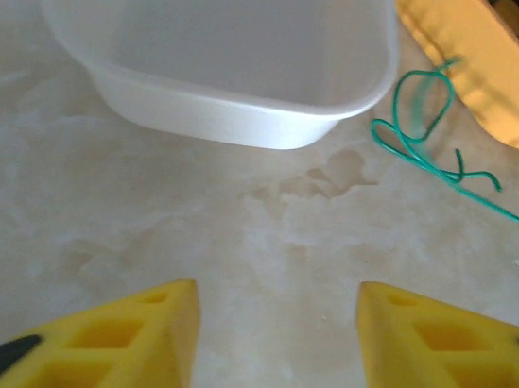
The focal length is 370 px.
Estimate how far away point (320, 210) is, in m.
0.21
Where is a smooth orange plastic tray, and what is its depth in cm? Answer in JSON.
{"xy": [514, 94], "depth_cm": 21.9}
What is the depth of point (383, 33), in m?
0.19
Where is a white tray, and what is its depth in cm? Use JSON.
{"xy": [239, 39], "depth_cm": 24.4}
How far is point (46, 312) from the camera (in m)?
0.16
